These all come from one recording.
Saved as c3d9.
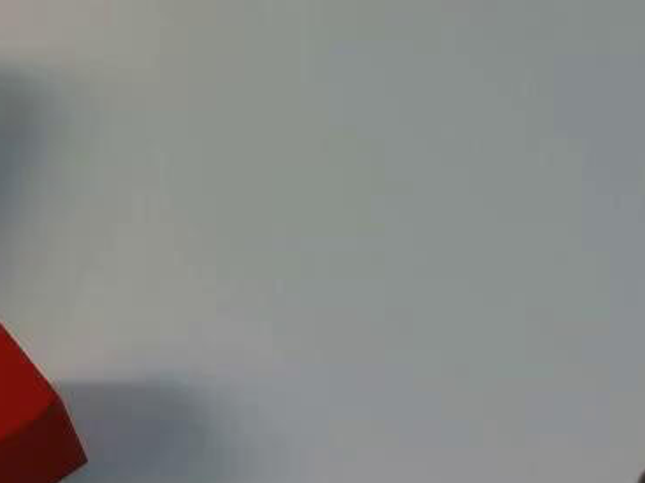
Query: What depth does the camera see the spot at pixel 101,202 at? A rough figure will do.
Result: 530 mm
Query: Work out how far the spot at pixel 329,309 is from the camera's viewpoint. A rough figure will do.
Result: 482 mm
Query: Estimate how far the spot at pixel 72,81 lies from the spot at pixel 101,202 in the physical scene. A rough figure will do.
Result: 94 mm
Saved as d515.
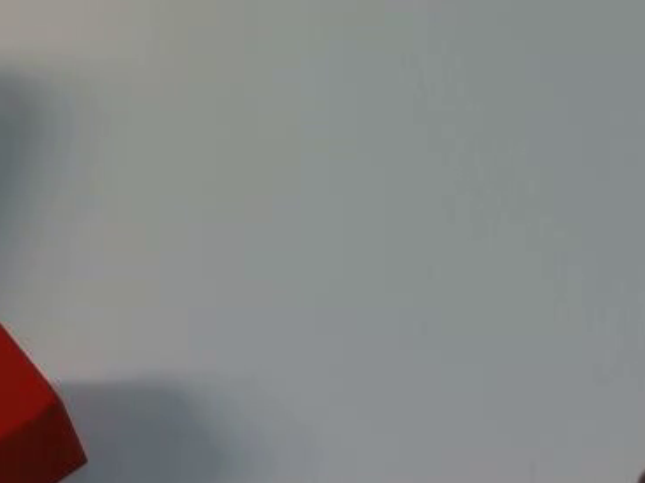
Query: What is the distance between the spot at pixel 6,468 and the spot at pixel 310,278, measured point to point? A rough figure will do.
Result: 161 mm
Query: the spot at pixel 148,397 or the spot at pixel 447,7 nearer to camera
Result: The spot at pixel 148,397
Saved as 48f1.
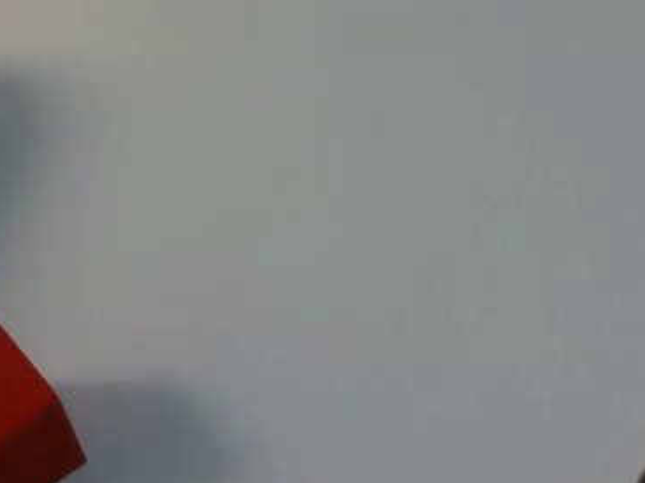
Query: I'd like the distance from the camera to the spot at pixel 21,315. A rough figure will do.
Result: 488 mm
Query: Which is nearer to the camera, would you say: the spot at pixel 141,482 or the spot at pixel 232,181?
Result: The spot at pixel 141,482
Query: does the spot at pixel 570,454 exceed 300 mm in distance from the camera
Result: Yes
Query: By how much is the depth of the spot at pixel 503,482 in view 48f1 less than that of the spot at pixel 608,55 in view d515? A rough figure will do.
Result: 155 mm
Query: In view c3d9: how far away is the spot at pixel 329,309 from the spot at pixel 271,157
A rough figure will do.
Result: 101 mm
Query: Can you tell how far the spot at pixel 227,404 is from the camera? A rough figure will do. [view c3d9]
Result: 452 mm
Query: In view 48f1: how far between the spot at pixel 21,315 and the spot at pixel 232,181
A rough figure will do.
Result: 122 mm
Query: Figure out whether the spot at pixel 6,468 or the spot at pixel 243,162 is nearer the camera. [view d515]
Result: The spot at pixel 6,468
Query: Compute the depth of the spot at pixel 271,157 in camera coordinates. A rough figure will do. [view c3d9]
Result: 544 mm
